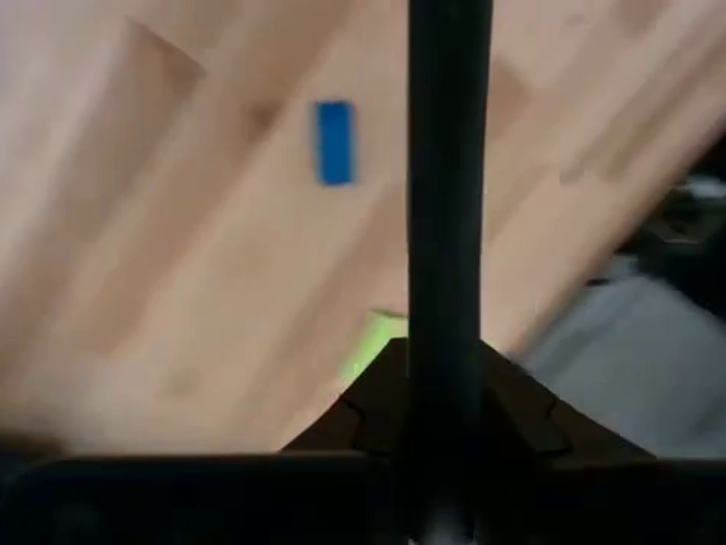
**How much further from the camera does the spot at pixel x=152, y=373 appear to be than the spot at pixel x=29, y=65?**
approx. 0.114m

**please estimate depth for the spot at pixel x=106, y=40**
approx. 0.236m

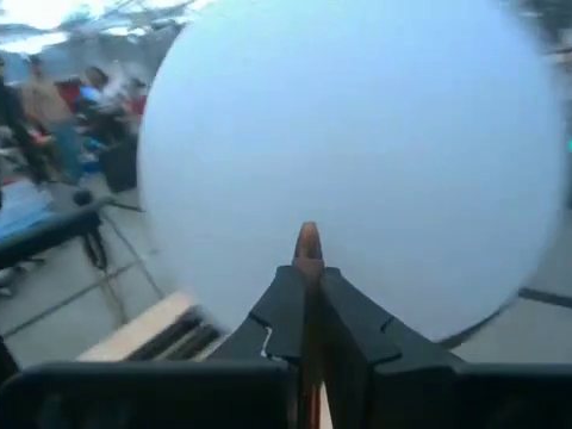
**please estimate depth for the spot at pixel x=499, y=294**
approx. 0.156m

